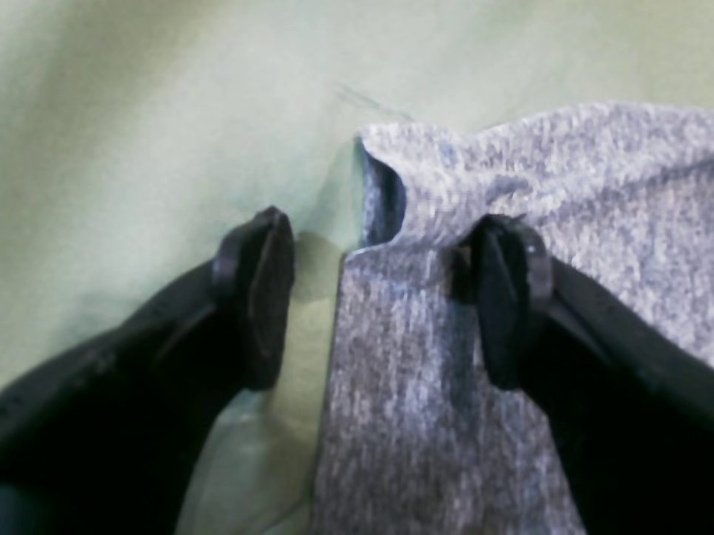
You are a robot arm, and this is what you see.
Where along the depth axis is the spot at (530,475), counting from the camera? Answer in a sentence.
The spot at (530,475) is at a depth of 102 mm.

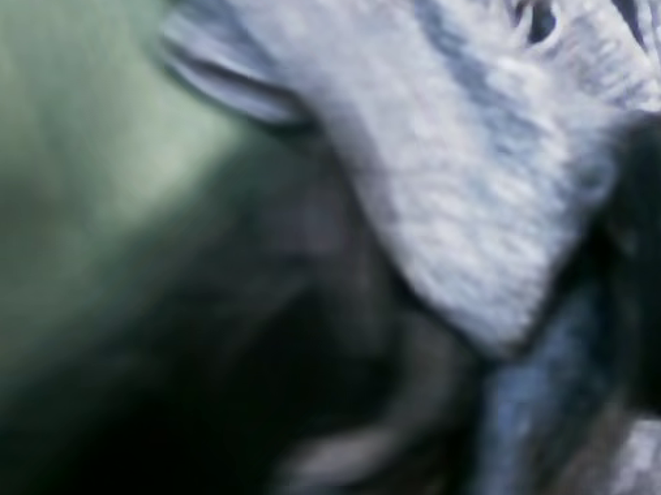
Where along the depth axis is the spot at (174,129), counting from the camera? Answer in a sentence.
The spot at (174,129) is at a depth of 118 mm.

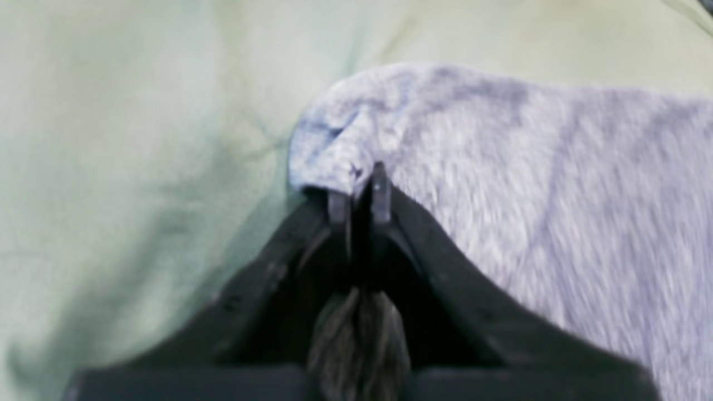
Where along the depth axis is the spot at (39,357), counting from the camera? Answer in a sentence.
The spot at (39,357) is at a depth of 87 mm.

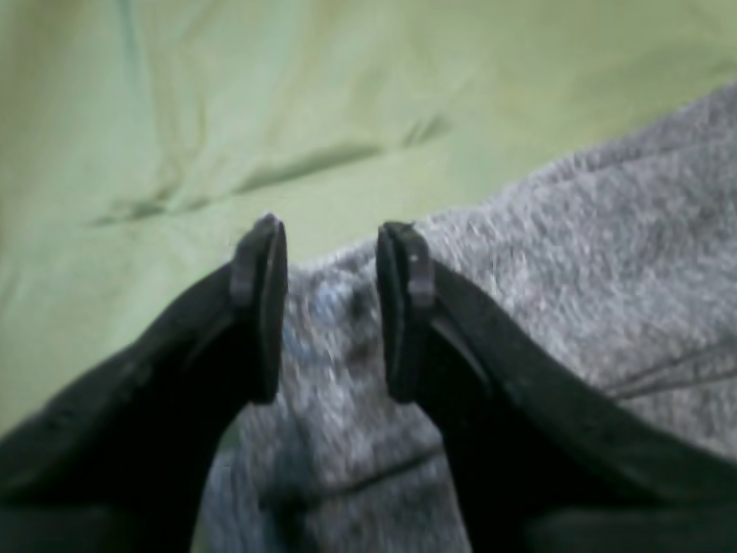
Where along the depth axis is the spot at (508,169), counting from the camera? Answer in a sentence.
The spot at (508,169) is at a depth of 203 mm.

